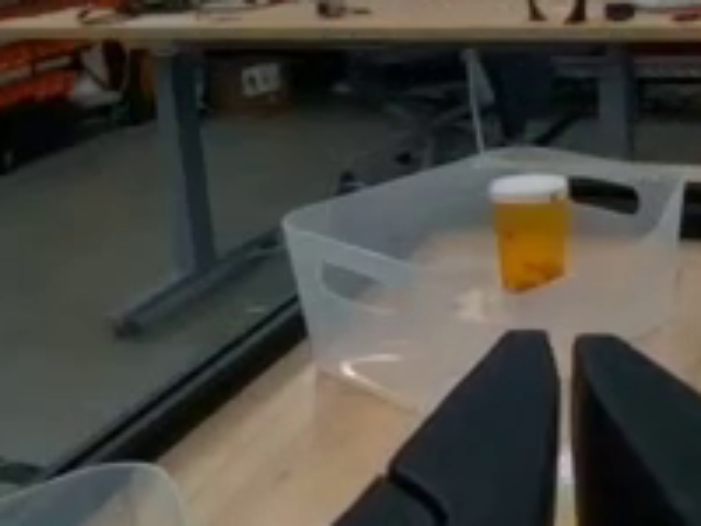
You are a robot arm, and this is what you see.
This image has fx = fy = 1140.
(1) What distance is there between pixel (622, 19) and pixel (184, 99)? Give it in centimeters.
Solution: Roughly 136.7 cm in a straight line.
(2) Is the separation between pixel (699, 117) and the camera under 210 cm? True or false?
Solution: false
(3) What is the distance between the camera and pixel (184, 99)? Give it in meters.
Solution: Maybe 3.328 m.
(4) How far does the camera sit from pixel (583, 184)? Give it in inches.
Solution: I'd say 27.6 in.
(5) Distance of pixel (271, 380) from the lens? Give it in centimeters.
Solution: Depth: 62.0 cm.
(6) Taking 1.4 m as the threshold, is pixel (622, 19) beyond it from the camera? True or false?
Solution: true
